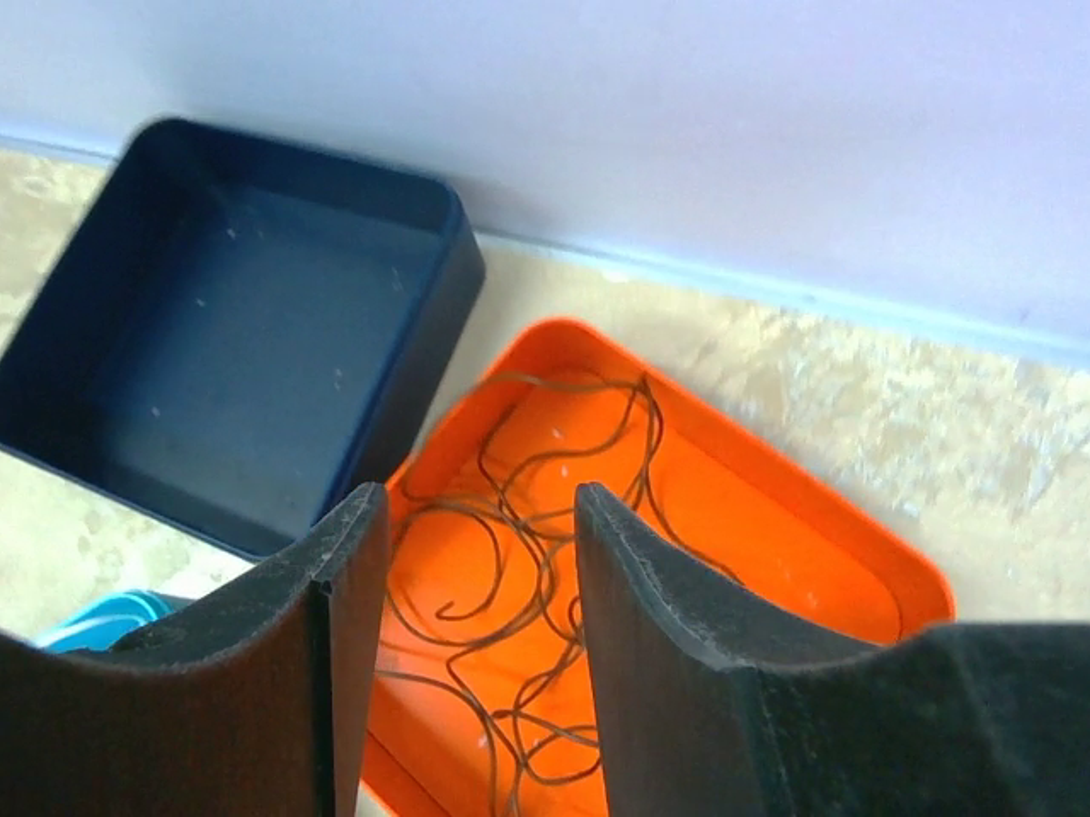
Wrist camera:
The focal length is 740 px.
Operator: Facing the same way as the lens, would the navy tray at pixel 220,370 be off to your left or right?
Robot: left
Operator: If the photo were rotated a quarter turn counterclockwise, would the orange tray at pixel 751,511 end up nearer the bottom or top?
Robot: top
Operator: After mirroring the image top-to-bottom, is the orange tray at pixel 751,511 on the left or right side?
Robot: right
